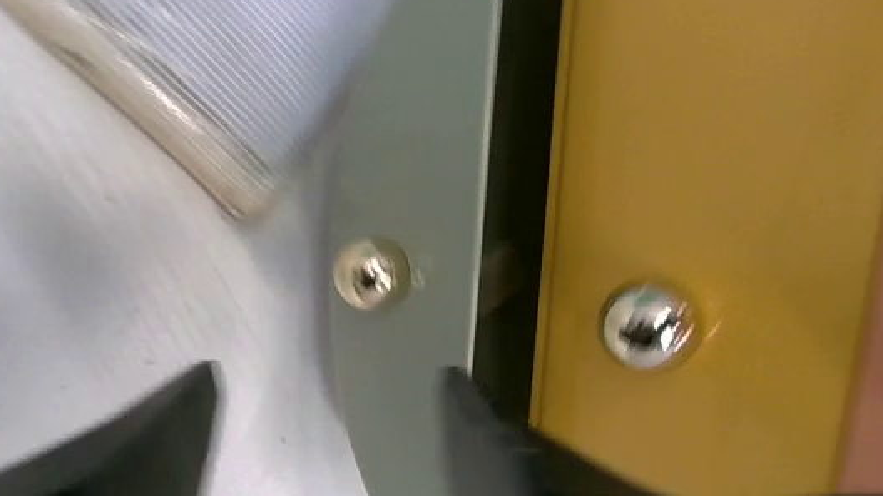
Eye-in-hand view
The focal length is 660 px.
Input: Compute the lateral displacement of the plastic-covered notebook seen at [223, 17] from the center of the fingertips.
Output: 38 millimeters left, more or less.
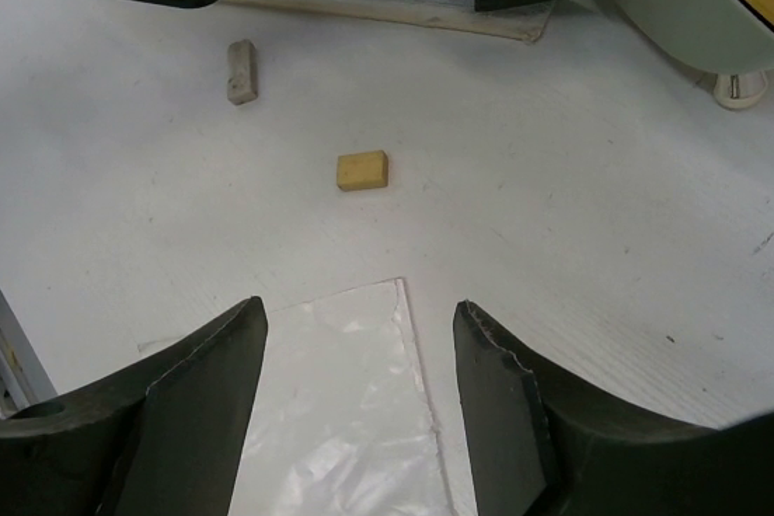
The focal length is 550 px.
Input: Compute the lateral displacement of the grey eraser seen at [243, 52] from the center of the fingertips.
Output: 106 millimeters left, more or less.
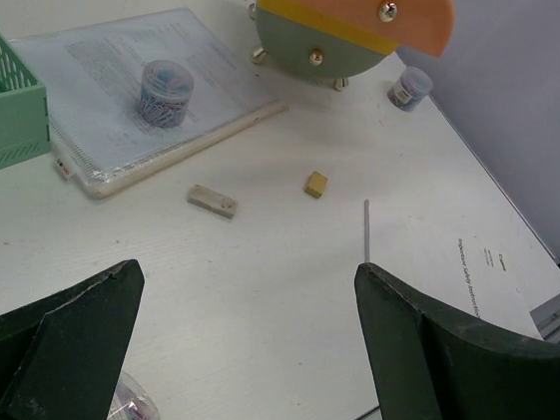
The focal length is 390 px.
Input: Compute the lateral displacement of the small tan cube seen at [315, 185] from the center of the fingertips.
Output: 76 millimeters right, more or less.
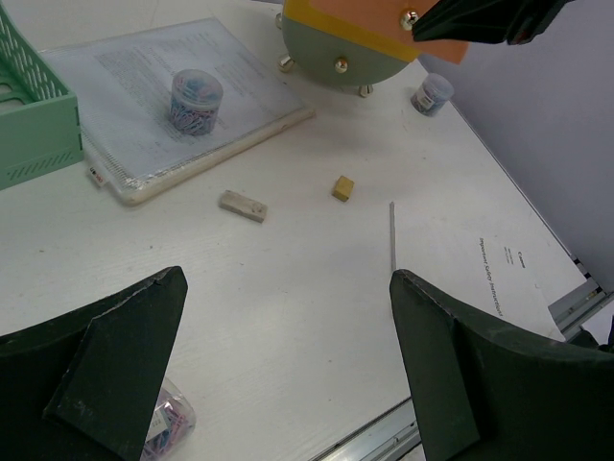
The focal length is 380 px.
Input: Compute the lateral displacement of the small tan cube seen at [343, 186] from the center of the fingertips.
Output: 64 millimeters right, more or less.
